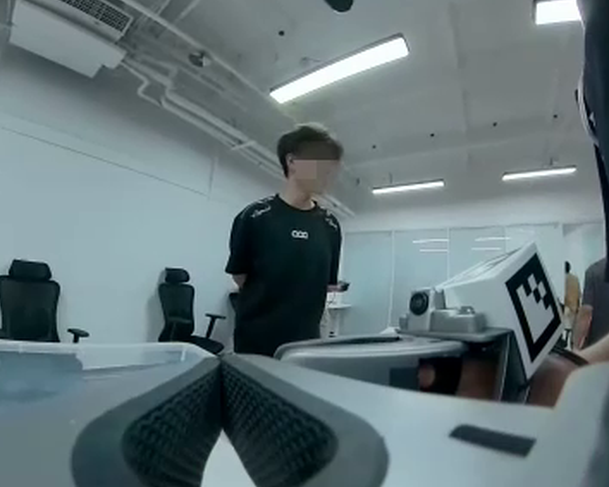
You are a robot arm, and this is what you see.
Compare the depth of the surface at x=88, y=181 and the surface at x=444, y=80; which is closer to the camera? Format: JSON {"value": "surface at x=88, y=181"}
How far is the surface at x=153, y=319 from where the picture was taken? Give it in metres. Format: JSON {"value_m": 2.4}
Tell me the distance from the camera to the surface at x=377, y=295. Give it in metres. Format: JSON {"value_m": 5.6}
Say which is nearer to the lens: the surface at x=105, y=30 or the surface at x=162, y=33. Format: JSON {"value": "surface at x=105, y=30"}
Tell me how far into the scene the surface at x=73, y=131 sits, measured from the camera. Give it in metres. Format: JSON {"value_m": 1.6}
